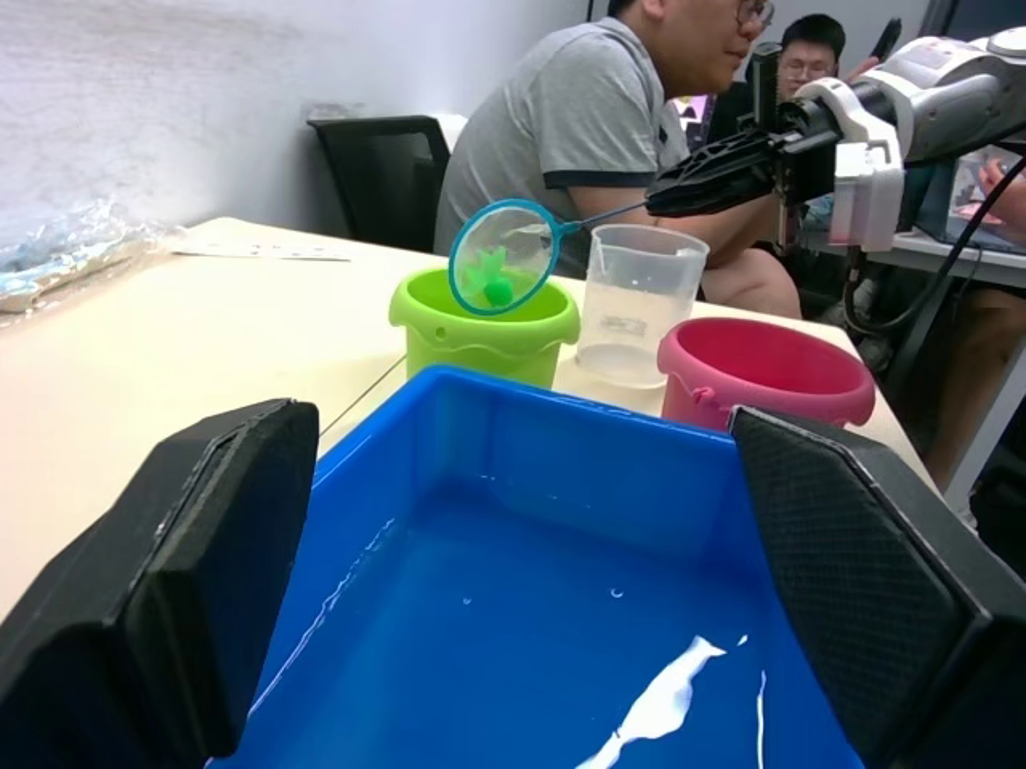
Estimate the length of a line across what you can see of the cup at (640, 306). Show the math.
True span: about 8.4 cm
Edges: (586, 298), (687, 314)
Span in pixels = sqrt((687 - 586)^2 + (314 - 298)^2) = 102 px
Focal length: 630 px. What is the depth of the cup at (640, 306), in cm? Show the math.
Distance = focal length * true span / span in pixels = 630 * 8.4 / 102 = 51.9 cm
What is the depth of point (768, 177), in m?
0.358
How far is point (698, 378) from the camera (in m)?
0.338
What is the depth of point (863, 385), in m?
0.320
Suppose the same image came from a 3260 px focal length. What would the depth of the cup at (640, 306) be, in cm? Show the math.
Distance = focal length * true span / span in pixels = 3260 * 8.4 / 102 = 268.5 cm
